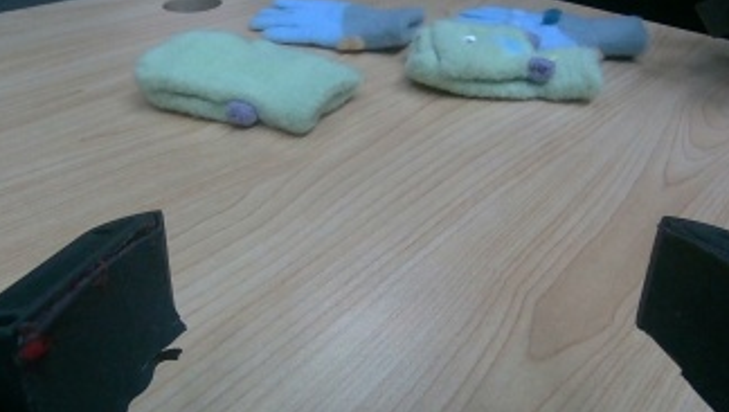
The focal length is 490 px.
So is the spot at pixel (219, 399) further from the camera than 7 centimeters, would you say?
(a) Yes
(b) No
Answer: (a) Yes
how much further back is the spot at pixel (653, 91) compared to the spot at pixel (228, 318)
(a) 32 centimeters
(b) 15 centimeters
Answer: (b) 15 centimeters
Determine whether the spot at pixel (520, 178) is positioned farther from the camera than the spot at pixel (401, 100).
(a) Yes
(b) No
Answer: (b) No
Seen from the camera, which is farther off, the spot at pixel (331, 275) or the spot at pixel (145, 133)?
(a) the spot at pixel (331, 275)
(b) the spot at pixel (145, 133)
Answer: (b) the spot at pixel (145, 133)
